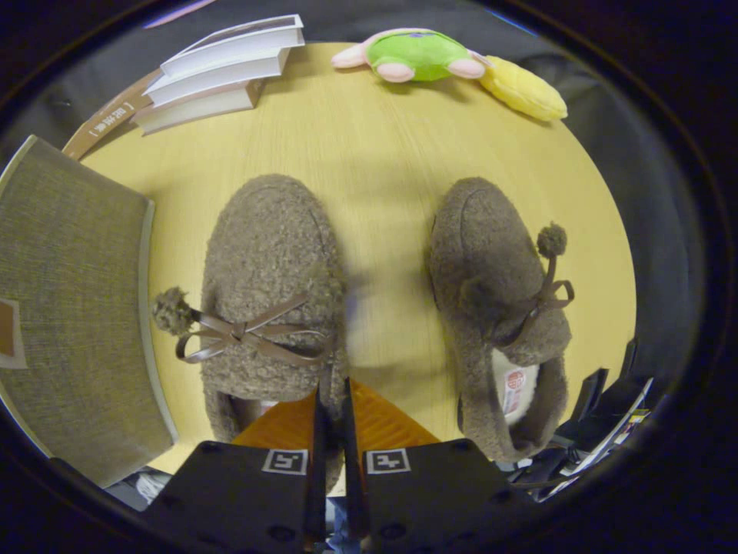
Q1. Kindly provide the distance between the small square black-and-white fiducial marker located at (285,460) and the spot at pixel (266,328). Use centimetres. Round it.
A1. 7 centimetres.

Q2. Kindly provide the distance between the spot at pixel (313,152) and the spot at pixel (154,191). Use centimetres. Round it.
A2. 17 centimetres.

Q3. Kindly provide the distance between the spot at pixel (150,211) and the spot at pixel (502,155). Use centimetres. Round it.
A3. 37 centimetres.

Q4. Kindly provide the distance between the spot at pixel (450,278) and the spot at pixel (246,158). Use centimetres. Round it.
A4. 21 centimetres.

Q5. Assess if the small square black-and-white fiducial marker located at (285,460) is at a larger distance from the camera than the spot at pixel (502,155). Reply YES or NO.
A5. NO.

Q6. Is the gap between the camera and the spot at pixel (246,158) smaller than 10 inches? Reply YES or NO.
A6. YES.

